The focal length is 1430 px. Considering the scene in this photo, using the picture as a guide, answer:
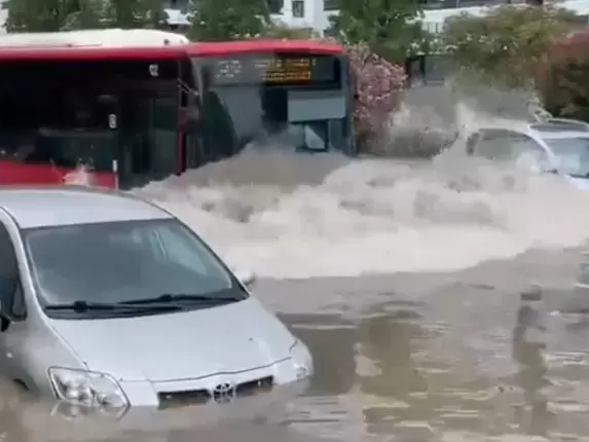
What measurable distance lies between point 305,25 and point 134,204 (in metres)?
42.9

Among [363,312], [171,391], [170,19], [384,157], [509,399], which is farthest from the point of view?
[170,19]

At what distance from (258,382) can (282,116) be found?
393 inches

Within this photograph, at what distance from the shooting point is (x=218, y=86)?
1726 cm

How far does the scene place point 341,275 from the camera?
1438cm

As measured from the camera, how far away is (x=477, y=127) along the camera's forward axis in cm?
2117

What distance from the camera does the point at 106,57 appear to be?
59.7ft

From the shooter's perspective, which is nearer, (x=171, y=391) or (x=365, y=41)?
(x=171, y=391)

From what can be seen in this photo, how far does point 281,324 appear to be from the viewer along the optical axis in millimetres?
8679

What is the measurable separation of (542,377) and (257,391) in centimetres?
254

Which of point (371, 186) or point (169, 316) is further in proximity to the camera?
point (371, 186)

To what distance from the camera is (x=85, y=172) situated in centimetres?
1829

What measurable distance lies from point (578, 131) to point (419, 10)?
15063 millimetres

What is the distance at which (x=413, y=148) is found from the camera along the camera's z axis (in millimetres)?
23241

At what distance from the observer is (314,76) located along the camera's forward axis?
714 inches

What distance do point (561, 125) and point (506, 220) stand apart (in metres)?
2.67

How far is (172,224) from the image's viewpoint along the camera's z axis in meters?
9.49

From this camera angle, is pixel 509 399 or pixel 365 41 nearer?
pixel 509 399

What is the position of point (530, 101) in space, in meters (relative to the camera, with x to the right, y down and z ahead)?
(4.20, -2.13, 25.31)

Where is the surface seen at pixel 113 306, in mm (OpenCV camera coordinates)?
(-1057, 502, 8325)

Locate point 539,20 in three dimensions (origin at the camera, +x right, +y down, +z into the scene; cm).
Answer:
(624, -513, 3640)

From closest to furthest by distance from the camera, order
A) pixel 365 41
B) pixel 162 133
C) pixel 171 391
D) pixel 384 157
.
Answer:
pixel 171 391 → pixel 162 133 → pixel 384 157 → pixel 365 41

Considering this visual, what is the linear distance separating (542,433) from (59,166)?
1156cm
